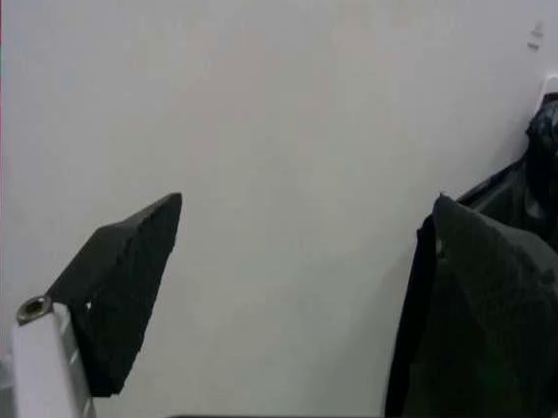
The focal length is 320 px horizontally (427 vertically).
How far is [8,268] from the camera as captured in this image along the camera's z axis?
49.2cm

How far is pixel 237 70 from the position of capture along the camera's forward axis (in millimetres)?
442

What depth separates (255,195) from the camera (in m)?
0.469

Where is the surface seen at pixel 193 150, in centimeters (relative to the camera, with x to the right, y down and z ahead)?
(-12.2, -6.3, 46.0)

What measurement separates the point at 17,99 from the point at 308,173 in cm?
42.2

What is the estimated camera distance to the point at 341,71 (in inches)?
17.37

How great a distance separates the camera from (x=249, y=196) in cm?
47.0

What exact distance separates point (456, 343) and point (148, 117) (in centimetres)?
49.9

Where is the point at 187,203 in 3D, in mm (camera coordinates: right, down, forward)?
(-133, -6, 471)

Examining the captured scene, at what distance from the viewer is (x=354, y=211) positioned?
0.472 m

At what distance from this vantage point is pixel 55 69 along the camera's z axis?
1.456 ft

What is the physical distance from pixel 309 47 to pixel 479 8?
23.1 centimetres

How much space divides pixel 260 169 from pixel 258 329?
7.39 inches

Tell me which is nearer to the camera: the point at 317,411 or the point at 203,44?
the point at 203,44

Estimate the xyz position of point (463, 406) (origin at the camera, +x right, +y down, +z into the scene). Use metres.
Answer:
(0.278, 0.223, 0.481)

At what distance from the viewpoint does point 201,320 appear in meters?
0.502

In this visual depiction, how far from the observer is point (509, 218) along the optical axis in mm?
429

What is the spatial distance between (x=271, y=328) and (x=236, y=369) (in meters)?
0.078

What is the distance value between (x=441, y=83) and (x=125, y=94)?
442 mm
